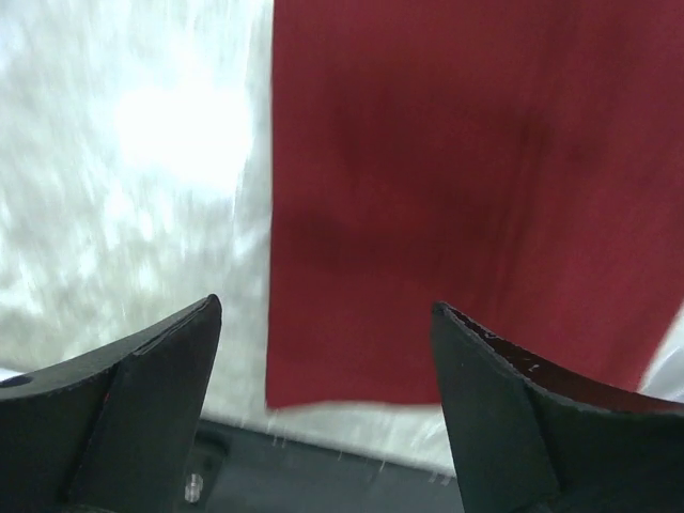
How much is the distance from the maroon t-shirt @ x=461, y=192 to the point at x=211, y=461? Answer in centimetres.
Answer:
~23.4 cm
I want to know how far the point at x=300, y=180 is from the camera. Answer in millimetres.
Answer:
~199 mm
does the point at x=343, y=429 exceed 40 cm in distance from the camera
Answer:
nope
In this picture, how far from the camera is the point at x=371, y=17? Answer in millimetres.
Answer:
~163 mm
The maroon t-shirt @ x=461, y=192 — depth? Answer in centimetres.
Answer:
~19.9 cm
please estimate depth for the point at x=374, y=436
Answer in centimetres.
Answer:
~28.6 cm
